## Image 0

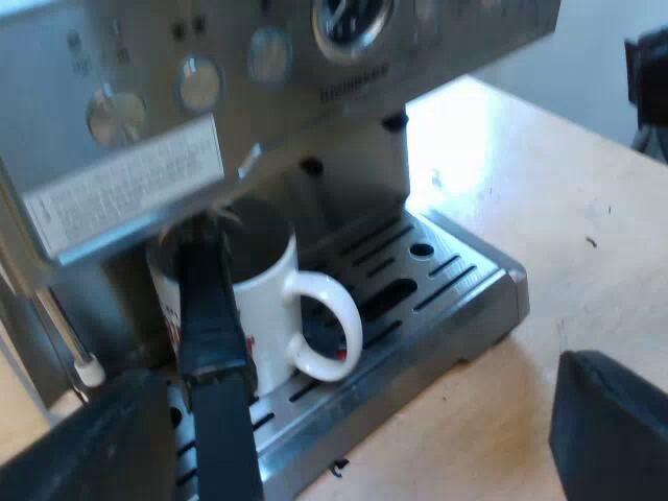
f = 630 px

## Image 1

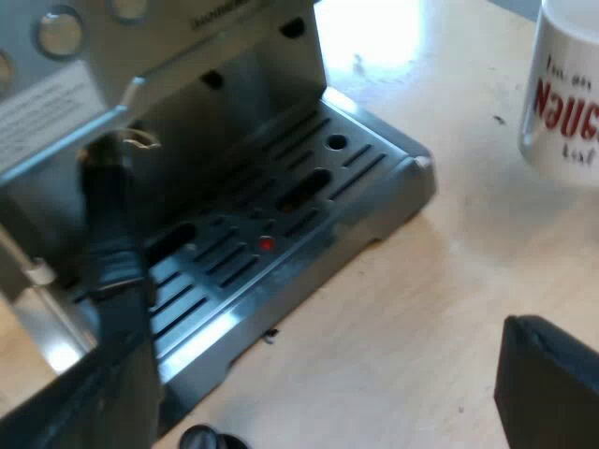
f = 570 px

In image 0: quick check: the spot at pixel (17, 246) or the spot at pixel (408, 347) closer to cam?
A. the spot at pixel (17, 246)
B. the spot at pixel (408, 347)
A
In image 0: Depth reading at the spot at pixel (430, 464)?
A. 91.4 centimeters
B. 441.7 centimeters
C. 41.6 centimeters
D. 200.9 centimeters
C
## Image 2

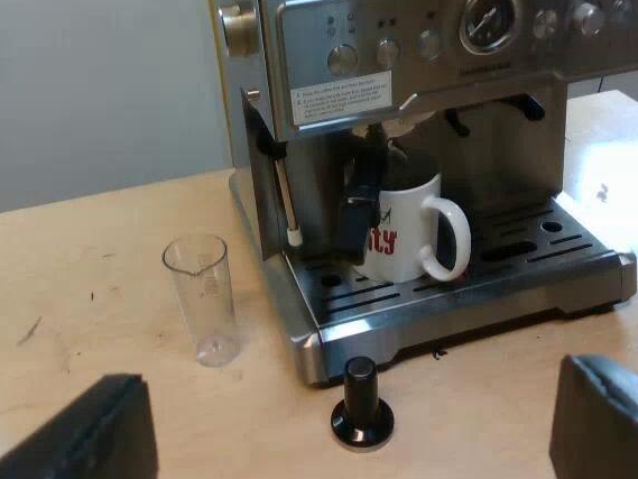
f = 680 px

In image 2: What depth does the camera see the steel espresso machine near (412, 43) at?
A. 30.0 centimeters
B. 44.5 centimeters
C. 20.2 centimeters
B
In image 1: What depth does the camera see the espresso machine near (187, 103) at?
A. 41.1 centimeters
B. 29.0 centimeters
A
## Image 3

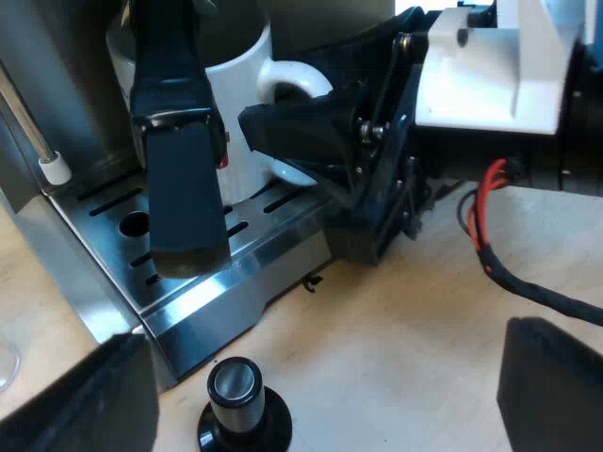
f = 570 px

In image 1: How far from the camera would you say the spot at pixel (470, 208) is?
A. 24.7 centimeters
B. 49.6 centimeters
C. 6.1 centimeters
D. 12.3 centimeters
B
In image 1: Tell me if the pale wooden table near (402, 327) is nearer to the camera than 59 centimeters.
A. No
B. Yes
B
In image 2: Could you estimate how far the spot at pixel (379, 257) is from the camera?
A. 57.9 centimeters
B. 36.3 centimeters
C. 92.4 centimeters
A
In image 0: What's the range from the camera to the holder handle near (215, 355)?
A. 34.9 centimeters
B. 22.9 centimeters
B
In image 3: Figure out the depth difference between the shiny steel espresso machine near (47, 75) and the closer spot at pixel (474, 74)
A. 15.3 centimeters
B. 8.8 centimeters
B
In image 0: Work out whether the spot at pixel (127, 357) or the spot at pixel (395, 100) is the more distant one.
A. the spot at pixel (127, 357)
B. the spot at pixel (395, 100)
A
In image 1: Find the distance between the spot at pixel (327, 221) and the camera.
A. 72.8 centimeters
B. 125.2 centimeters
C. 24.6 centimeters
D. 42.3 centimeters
D
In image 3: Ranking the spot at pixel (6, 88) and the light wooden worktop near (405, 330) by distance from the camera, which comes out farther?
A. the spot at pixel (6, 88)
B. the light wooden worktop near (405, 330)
B
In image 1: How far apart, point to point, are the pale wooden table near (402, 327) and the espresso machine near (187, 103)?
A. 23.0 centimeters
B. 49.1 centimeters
A
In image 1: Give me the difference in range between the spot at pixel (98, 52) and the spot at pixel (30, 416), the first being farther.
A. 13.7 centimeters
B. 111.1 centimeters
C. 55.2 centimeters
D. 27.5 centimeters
A
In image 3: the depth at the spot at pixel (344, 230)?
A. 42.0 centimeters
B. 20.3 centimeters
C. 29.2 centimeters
B
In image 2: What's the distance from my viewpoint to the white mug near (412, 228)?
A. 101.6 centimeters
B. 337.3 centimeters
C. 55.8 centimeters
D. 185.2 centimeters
C
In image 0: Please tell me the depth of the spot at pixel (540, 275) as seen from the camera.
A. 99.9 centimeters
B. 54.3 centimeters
B
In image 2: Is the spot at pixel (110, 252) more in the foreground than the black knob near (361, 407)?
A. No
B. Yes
A
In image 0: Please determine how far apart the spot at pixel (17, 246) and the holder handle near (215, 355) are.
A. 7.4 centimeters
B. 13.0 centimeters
A
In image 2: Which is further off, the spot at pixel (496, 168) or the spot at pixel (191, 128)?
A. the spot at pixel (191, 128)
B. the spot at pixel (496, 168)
A
